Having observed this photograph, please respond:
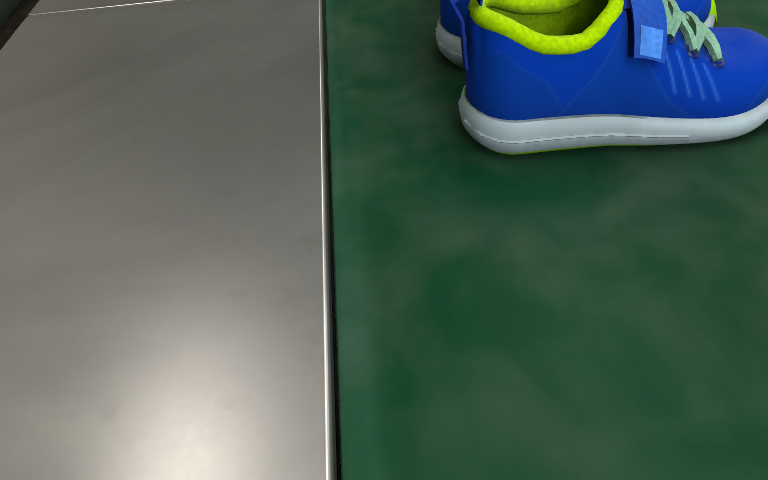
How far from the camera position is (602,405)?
22.4cm

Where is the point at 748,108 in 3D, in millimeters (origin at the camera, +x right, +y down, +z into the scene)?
(185, -67, 328)

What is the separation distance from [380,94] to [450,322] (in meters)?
0.18

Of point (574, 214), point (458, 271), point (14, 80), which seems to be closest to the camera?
point (458, 271)

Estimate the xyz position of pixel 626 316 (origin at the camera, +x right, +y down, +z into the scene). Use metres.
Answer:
(0.095, 0.030, 0.252)

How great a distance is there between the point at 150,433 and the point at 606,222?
20.9cm

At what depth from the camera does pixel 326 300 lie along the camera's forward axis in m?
0.27

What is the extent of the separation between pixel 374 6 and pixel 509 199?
0.807 feet

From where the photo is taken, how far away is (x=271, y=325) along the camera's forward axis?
25.8 centimetres

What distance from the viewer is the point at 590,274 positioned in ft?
0.89

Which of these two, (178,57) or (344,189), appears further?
(178,57)

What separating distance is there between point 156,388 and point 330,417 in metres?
0.07

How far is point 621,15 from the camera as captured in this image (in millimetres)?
301

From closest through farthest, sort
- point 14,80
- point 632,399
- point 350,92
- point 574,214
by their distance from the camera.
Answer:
point 632,399 < point 574,214 < point 350,92 < point 14,80

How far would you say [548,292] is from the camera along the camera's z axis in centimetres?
26.4

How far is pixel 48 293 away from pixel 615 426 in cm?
23.6

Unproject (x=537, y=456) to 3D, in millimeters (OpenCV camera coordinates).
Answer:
(50, 71, 212)

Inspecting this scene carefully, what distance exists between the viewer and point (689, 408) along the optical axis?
0.22m

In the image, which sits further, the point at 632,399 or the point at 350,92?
the point at 350,92

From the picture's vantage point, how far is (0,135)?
0.38 meters

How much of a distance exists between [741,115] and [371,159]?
7.45 inches

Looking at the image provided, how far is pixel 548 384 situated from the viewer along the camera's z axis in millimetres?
232

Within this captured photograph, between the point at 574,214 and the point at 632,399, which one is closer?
the point at 632,399
